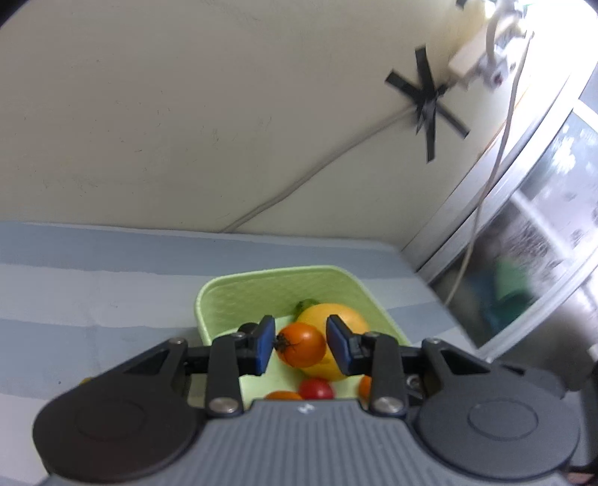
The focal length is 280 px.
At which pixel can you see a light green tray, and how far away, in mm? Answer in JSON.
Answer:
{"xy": [262, 288], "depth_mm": 230}

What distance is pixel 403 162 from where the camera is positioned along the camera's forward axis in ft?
1.292

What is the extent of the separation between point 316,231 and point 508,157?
17.40 inches

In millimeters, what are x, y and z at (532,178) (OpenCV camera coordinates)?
(477, -163, 427)

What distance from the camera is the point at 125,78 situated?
0.510 feet

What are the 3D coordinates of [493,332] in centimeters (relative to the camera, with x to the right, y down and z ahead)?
(41.8, 17.3, 50.4)

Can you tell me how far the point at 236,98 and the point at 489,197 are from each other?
537 mm

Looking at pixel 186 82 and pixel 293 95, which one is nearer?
pixel 186 82

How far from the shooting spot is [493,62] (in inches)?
8.20

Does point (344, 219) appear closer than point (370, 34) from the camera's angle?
No

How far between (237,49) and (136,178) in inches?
6.05

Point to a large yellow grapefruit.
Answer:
[338,310]

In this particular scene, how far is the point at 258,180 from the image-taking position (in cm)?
30.6

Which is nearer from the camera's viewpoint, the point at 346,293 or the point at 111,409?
the point at 111,409

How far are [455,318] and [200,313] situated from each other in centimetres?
59.8

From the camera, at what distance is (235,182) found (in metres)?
0.293

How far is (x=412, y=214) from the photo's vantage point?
525 mm

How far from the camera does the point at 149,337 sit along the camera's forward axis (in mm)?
188

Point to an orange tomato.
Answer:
[303,344]

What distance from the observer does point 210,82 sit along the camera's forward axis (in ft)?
0.652
